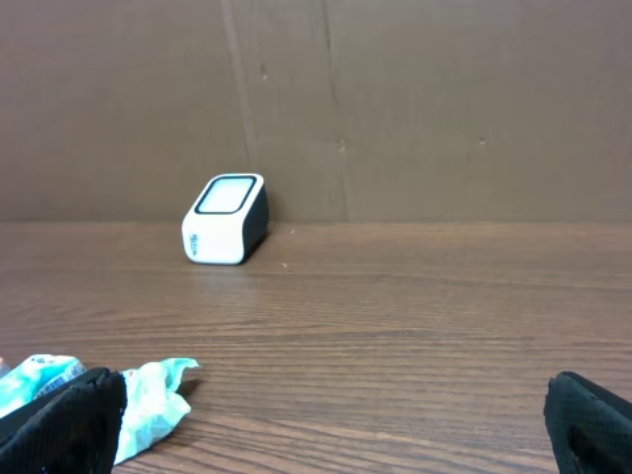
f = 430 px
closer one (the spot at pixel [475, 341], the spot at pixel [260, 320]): the spot at pixel [475, 341]
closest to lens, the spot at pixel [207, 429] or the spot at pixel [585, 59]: the spot at pixel [207, 429]
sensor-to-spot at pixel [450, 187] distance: 0.59 metres
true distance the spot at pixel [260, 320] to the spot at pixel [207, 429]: 0.14 metres
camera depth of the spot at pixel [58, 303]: 0.55 metres
